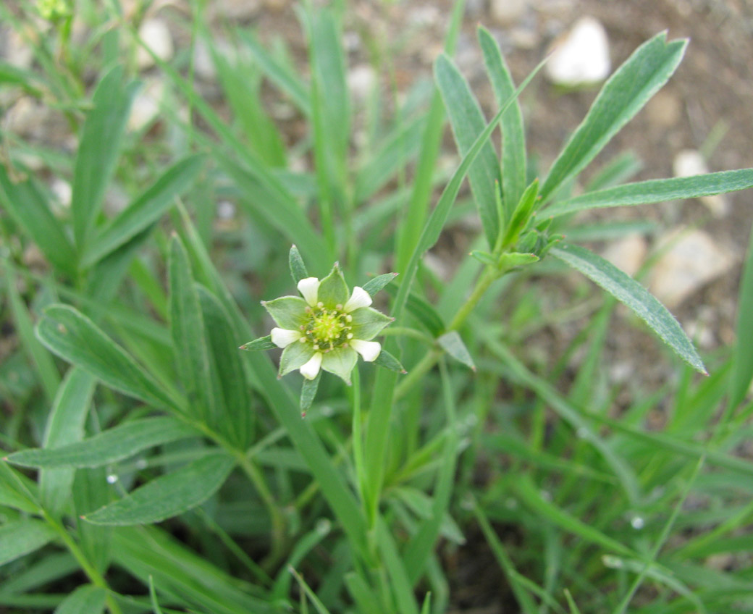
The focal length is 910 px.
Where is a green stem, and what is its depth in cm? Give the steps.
Position in the image: (453, 326)
Edge pixels: (396, 399), (495, 271)
Size in the image = sqrt((495 - 396)**2 + (399 - 271)**2) = 162 px
Actual size ~ 1.3 cm
Distance from the camera = focal length * actual size / size in the image = 910 * 1.3 / 162 = 7.3 cm
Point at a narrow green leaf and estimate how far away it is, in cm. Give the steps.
Position in the image: (288, 410)
Edge pixels: (183, 211), (370, 558)
Size in the image = sqrt((370 - 183)**2 + (558 - 211)**2) = 394 px
Actual size ~ 3.4 cm
Distance from the camera = focal length * actual size / size in the image = 910 * 3.4 / 394 = 7.9 cm
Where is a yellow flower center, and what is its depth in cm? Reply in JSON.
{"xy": [326, 329], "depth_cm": 6.6}
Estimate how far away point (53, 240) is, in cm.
8.9
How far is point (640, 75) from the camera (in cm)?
7.0
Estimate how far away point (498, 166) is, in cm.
7.3
